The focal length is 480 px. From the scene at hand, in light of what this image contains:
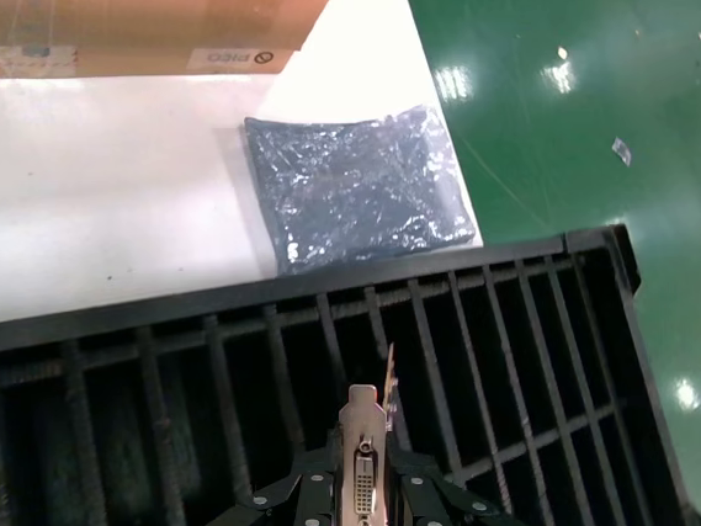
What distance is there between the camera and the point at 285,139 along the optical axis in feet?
1.56

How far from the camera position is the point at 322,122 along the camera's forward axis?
516 millimetres

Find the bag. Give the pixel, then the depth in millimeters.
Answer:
(360,189), 495 millimeters

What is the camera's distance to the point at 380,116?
556 millimetres

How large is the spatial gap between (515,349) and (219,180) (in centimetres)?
30.7

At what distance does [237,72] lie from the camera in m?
0.47

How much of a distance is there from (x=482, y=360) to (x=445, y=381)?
0.04m

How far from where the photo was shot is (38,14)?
1.054ft

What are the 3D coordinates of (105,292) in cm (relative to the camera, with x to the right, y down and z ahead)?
(-19.9, 2.4, 38.4)

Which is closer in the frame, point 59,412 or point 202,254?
point 59,412

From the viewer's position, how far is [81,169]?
39.4cm

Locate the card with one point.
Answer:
(362, 466)

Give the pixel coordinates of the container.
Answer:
[123,387]

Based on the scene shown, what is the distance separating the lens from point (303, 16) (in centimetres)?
41.5

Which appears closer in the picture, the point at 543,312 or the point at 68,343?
the point at 68,343

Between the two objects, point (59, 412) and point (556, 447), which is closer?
point (59, 412)

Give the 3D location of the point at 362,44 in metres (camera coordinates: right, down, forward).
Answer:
(0.014, -0.256, 0.566)

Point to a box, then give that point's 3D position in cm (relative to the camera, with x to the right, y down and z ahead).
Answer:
(137,19), at (-16.0, -18.3, 35.5)

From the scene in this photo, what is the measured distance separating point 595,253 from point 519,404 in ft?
0.54

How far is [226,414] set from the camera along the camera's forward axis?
299mm

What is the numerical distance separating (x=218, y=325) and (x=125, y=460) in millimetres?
136
